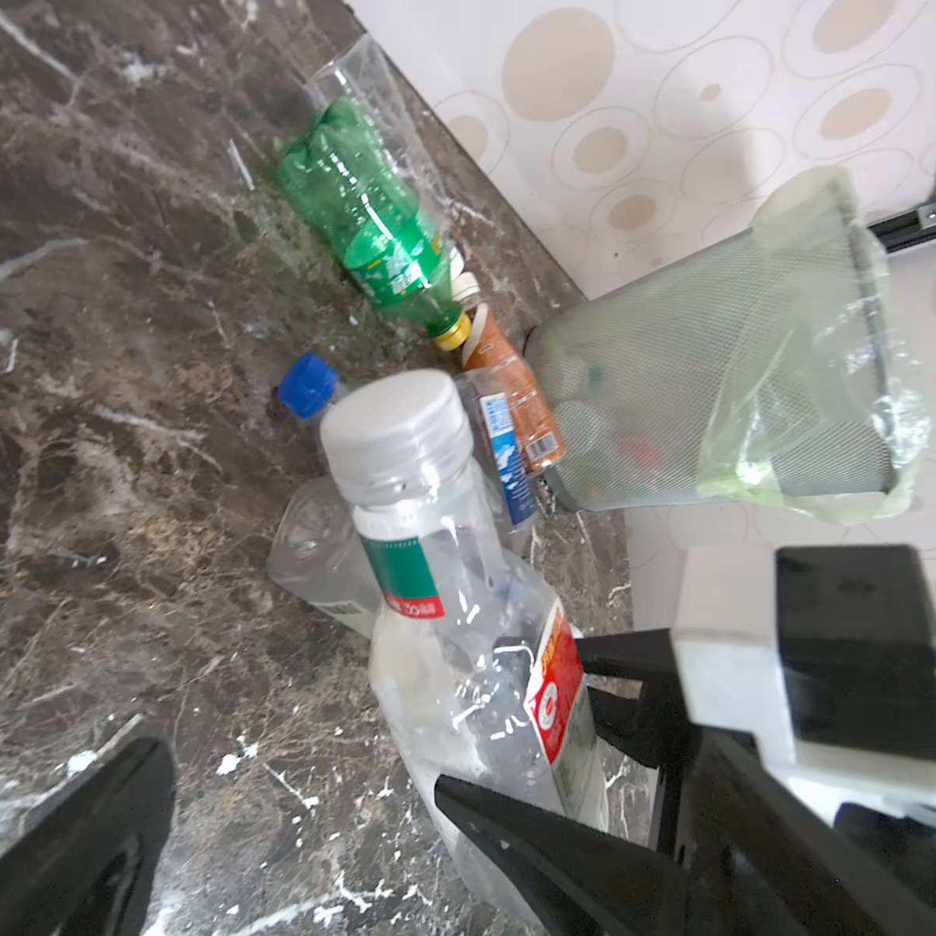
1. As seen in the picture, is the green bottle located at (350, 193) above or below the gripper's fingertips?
In the picture, the green bottle located at (350, 193) is above the gripper's fingertips.
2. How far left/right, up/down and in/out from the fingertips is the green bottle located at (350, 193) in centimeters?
Shift 4.2 cm left, 8.5 cm up and 27.7 cm forward.
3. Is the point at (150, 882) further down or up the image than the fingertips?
In the image, the point at (150, 882) appears further down.
